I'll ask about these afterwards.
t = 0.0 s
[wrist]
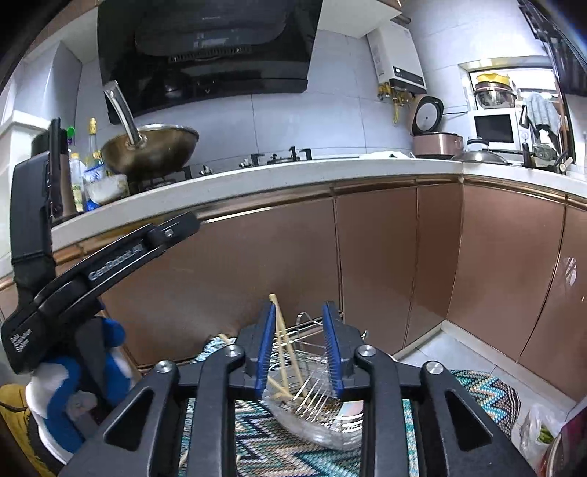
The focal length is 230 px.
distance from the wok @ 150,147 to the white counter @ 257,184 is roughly 0.327m
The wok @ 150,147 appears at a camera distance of 0.438m.
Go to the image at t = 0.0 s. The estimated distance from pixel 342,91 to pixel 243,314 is 1.158m.
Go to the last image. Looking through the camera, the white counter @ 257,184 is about 0.406m away.
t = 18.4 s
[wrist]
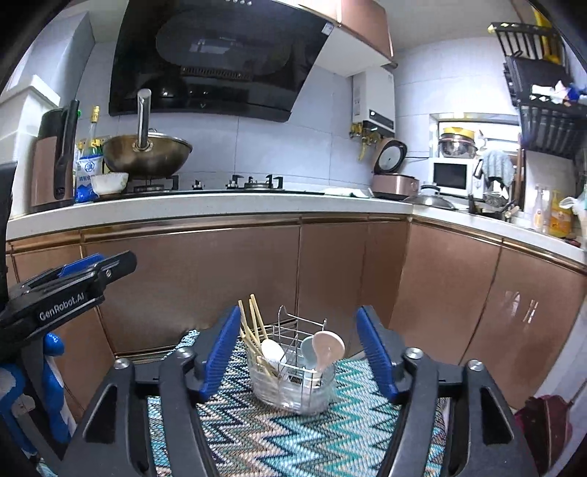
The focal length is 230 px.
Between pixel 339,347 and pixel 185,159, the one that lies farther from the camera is pixel 185,159.
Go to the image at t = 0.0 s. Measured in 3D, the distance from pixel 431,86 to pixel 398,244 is 1.300m.
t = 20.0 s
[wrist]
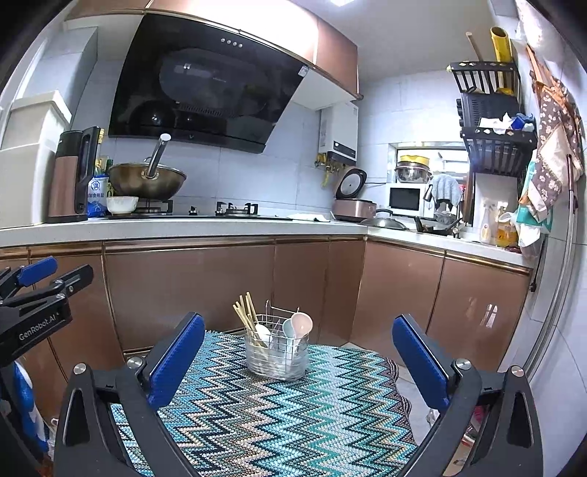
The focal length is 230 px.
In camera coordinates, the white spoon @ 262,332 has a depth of 0.486m.
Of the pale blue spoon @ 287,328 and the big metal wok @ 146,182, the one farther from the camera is the big metal wok.
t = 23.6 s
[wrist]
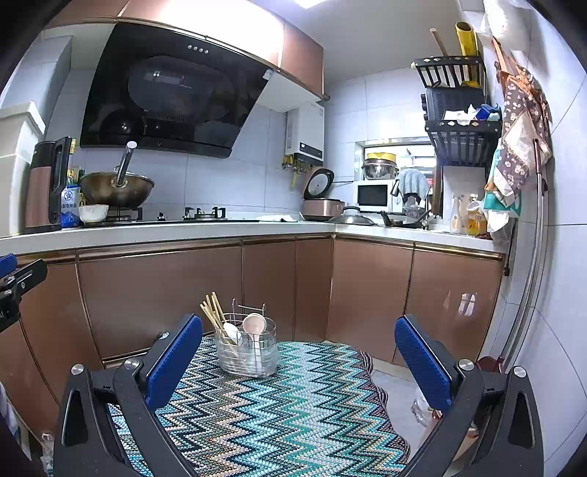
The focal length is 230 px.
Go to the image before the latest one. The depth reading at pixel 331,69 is 1.009m.
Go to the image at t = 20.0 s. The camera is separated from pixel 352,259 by 1.146m.
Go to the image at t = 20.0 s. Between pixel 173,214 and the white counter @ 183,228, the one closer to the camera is the white counter @ 183,228.
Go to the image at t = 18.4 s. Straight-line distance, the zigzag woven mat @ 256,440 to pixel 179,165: 0.744m.
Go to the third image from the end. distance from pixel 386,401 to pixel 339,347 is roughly 0.198m
